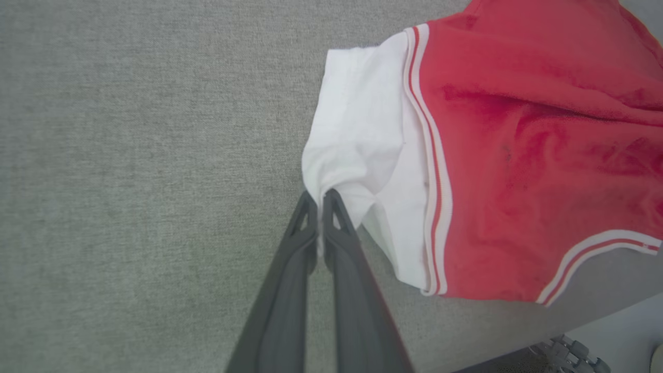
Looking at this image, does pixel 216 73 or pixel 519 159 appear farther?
pixel 519 159

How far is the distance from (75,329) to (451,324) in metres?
0.207

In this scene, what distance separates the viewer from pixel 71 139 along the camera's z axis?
123 millimetres

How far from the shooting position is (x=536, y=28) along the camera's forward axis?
0.205m

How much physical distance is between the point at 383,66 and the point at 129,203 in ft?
0.514

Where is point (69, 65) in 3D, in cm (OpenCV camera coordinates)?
(-14.2, -6.1, 12.9)

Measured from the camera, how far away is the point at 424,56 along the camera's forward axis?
155 mm

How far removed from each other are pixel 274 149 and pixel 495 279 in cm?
15.9

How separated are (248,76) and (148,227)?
97 millimetres

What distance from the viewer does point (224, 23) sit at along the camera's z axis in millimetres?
153

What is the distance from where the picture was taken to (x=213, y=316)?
0.127 m

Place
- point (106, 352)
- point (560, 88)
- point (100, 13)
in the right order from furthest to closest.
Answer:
point (560, 88), point (100, 13), point (106, 352)

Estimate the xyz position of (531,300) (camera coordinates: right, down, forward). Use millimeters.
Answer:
(132, 81, 160)

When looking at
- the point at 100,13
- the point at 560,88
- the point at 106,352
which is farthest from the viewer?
the point at 560,88

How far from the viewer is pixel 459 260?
0.154 m

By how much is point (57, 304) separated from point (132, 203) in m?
0.058

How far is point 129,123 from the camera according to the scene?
0.426 feet

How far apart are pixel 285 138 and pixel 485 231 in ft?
0.440

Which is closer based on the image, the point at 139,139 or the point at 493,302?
the point at 139,139

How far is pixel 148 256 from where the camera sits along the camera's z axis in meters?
0.123

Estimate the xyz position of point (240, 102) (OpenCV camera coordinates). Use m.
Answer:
(-0.051, -0.043, 0.144)

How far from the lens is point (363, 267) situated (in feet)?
0.223

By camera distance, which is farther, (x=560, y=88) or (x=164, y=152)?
(x=560, y=88)
